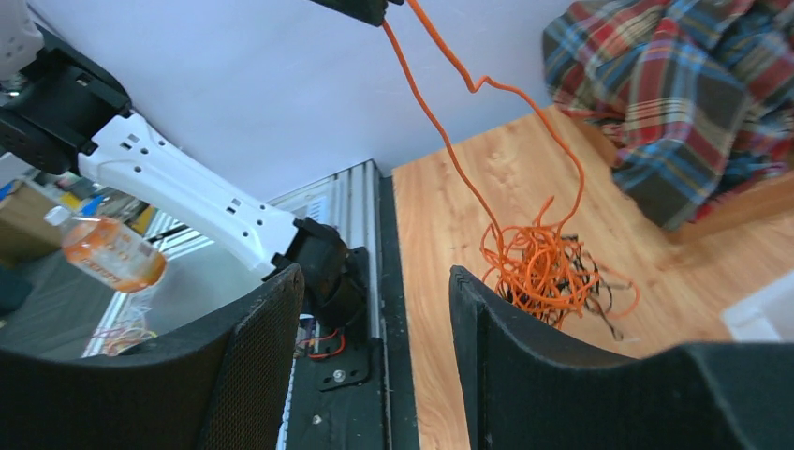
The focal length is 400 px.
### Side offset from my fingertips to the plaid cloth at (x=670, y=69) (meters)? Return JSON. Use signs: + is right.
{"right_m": 0.254}

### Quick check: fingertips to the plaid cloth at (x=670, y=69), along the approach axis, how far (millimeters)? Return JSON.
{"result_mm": 254}

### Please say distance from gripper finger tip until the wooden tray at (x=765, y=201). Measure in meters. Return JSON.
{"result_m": 0.415}

